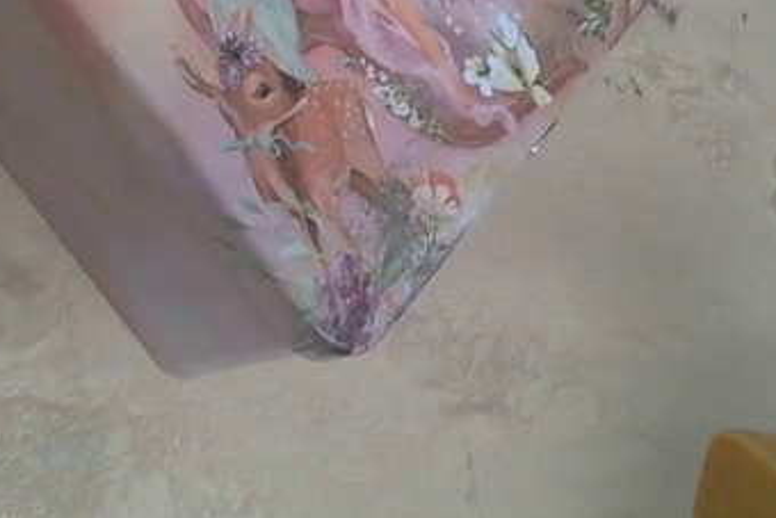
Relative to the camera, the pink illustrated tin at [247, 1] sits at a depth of 22.5 centimeters.
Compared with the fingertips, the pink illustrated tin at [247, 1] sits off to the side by 1.1 centimeters to the left.
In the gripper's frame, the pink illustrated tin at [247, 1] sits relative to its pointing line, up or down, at 0.8 centimeters up.
